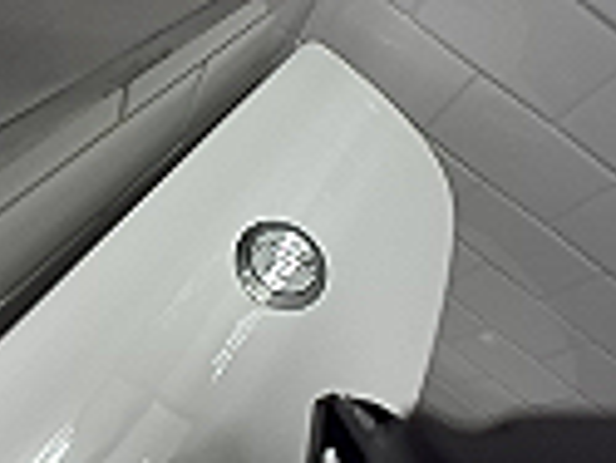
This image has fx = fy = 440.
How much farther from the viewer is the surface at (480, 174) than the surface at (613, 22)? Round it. around 12cm
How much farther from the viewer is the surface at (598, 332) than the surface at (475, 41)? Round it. around 10cm
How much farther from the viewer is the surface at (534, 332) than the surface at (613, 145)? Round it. around 14cm
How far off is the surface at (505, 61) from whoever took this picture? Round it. around 44cm
